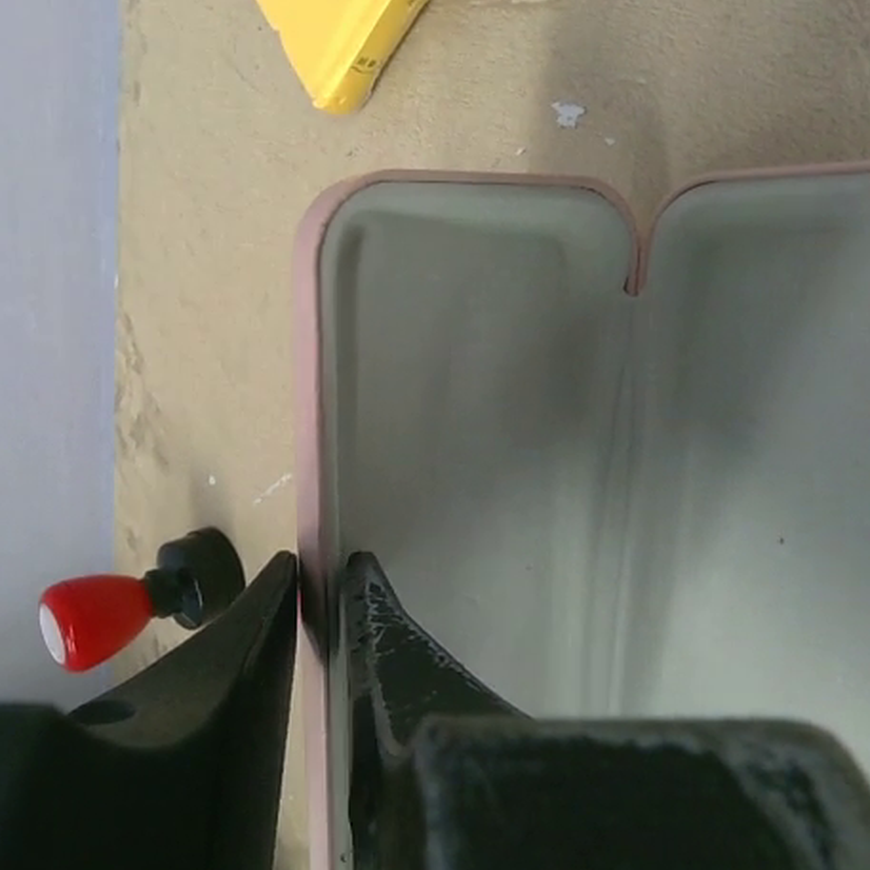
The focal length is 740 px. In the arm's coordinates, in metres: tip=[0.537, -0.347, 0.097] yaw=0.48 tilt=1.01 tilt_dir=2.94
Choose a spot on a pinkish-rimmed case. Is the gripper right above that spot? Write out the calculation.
Pinkish-rimmed case: at (859, 210)
Spot straight below the gripper: (521, 500)
Offset right in the image ≈ 0.064 m
Offset up in the image ≈ 0.068 m
Image right, in the arm's axes = (cos(yaw), sin(yaw)) = (cos(0.48), sin(0.48)) = (0.887, 0.462)
Image up, in the arm's axes = (-sin(yaw), cos(yaw)) = (-0.462, 0.887)
Move = offset right × image right + offset up × image up = 0.064 × (0.887, 0.462) + 0.068 × (-0.462, 0.887) = (0.025, 0.090) m
Goal = tip + move = (0.537, -0.347) + (0.025, 0.090) = (0.562, -0.257) m
Distance to move = √(0.025² + 0.090²) = 0.093 m
Lined up (within 0.02 m)? 0.093 ≥ 0.02, so no
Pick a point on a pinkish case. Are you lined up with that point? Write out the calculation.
Pinkish case: at (686, 429)
Spot straight below the gripper: (521, 500)
Offset right in the image ≈ 0.040 m
Offset up in the image ≈ 0.027 m
Image right, in the arm's axes = (cos(yaw), sin(yaw)) = (cos(0.48), sin(0.48)) = (0.887, 0.462)
Image up, in the arm's axes = (-sin(yaw), cos(yaw)) = (-0.462, 0.887)
Move = offset right × image right + offset up × image up = 0.040 × (0.887, 0.462) + 0.027 × (-0.462, 0.887) = (0.023, 0.042) m
Goal = tip + move = (0.537, -0.347) + (0.023, 0.042) = (0.560, -0.305) m
Distance to move = √(0.023² + 0.042²) = 0.048 m
Lined up (within 0.02 m)? 0.048 ≥ 0.02, so no
